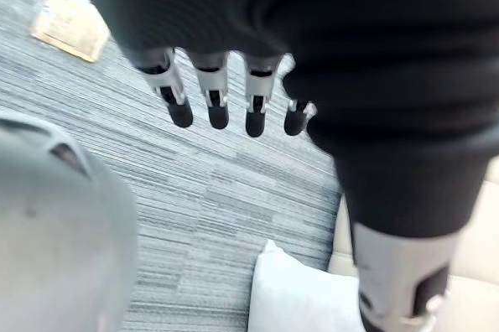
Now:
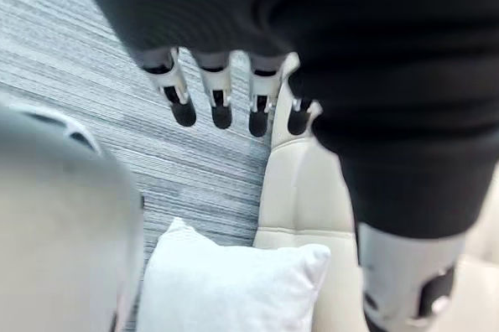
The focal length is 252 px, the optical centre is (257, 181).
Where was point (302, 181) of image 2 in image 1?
hidden
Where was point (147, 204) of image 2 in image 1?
[248, 228]
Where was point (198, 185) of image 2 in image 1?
[285, 212]
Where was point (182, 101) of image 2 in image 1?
on the gripper
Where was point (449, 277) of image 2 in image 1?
on the gripper
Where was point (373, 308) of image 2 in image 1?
on the gripper
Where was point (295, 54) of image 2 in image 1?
on the gripper
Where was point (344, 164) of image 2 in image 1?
on the gripper
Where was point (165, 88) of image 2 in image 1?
on the gripper
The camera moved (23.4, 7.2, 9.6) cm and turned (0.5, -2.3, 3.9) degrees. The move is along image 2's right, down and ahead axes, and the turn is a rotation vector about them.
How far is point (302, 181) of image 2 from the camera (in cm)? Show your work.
Match in image 1: hidden, so can't triangulate
Depth ≈ 47.3 cm
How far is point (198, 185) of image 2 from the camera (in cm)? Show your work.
Match in image 1: (285, 212)
Lens distortion: small
Corrected for the turn = (285, 212) rotated by (-0.5, 2.3, -3.9) degrees = (297, 212)
Shift in x = 297 - 198 = 99 px
Pixels from centre = 297 - 257 = 40 px
Depth = (focal length · move right - pixels from centre · move ahead) / shift = (252 · 23.4 - 40 · 9.6) / 99 = (5896.8 - 384) / 99 = 5512.8 / 99 = 55.7 cm
